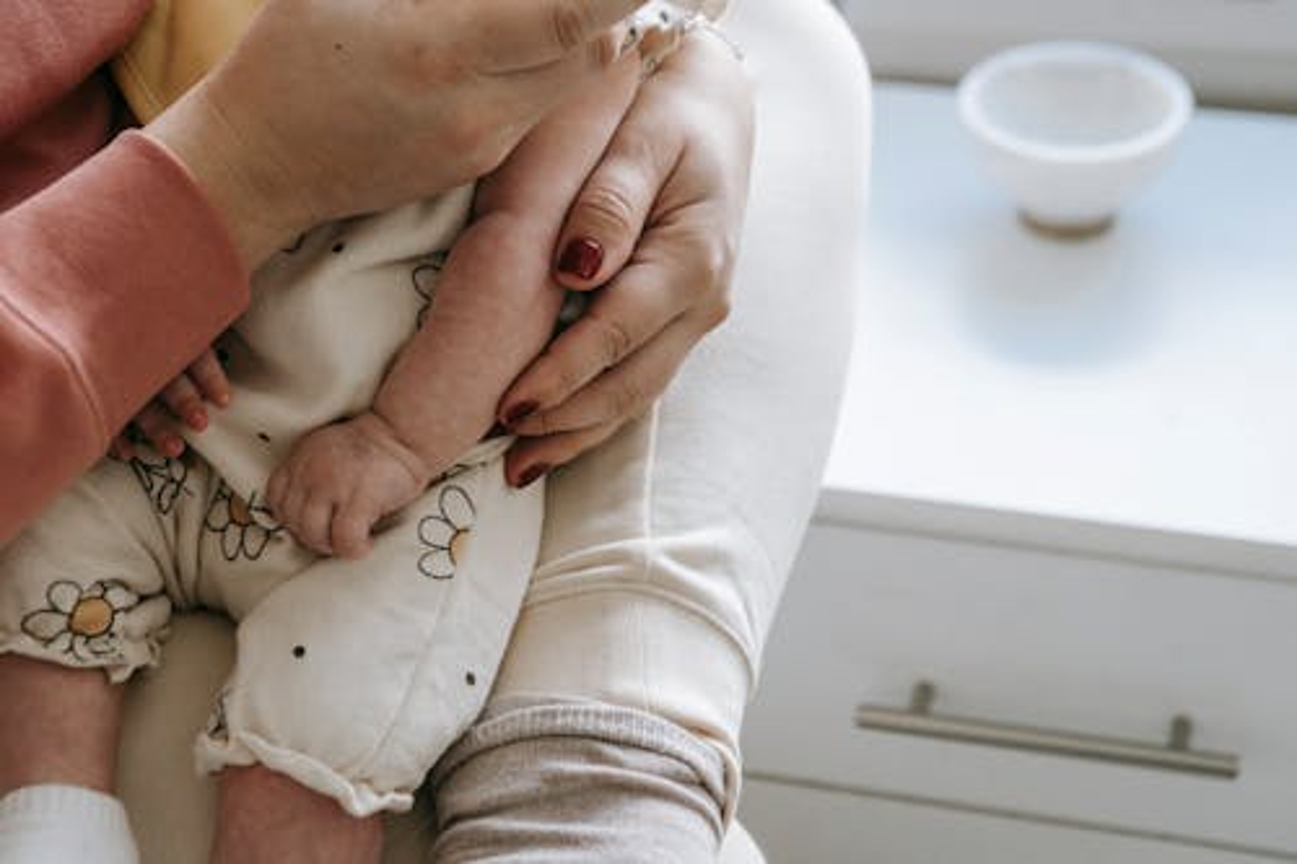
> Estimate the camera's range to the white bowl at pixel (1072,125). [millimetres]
~1402 millimetres
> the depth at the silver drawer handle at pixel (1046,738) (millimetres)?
~1306 millimetres
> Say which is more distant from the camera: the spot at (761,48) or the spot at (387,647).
The spot at (761,48)
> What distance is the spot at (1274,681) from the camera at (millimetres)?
~1258 millimetres
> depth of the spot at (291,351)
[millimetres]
~886 millimetres
